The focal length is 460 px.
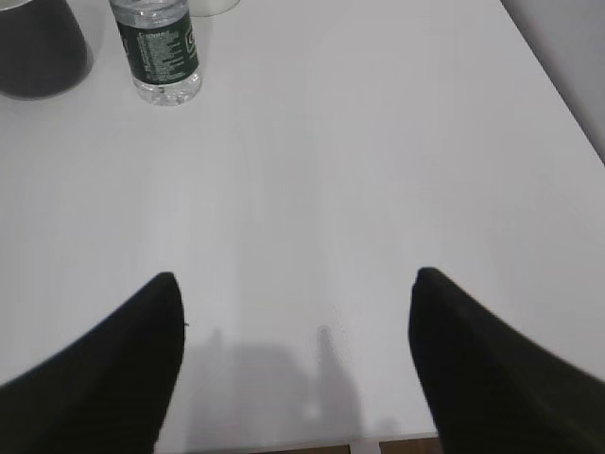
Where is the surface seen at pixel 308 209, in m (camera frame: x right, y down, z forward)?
(0.003, 0.000, 0.328)

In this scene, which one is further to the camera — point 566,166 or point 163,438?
point 566,166

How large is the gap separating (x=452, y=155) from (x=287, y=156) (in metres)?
0.126

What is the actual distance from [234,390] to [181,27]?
0.831ft

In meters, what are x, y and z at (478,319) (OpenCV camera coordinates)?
(0.034, 0.021, 0.091)

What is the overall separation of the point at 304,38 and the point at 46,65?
0.222 meters

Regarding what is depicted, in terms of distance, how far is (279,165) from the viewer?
350 mm

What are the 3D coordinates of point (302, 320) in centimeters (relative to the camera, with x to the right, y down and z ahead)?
(-0.2, 6.7, 28.1)

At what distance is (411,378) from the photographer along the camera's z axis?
262 millimetres

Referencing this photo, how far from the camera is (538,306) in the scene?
0.287 meters

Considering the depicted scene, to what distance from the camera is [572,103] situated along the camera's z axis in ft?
1.345

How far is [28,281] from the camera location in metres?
0.296

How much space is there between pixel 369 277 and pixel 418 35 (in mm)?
265

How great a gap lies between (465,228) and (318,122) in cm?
14.2

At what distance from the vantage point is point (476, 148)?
1.186ft

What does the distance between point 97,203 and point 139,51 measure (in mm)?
116

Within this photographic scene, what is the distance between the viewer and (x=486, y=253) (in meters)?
0.309

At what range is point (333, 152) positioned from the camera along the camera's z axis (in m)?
0.358

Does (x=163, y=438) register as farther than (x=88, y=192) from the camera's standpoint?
No

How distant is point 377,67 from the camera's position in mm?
416
